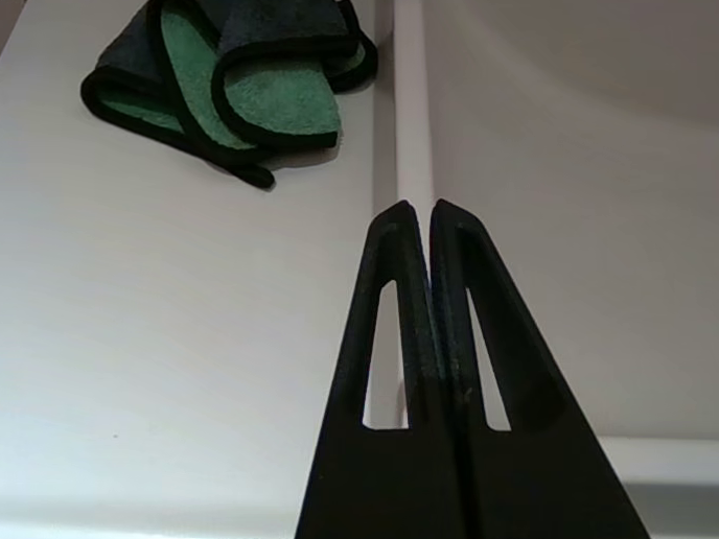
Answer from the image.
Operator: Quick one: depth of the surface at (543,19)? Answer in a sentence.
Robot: The depth of the surface at (543,19) is 45 cm.
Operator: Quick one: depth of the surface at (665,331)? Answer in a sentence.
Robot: The depth of the surface at (665,331) is 38 cm.
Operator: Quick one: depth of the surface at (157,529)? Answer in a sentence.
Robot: The depth of the surface at (157,529) is 26 cm.
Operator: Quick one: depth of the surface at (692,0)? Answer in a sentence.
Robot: The depth of the surface at (692,0) is 44 cm.
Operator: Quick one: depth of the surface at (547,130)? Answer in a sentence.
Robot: The depth of the surface at (547,130) is 46 cm.
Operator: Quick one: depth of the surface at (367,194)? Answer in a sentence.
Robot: The depth of the surface at (367,194) is 36 cm.
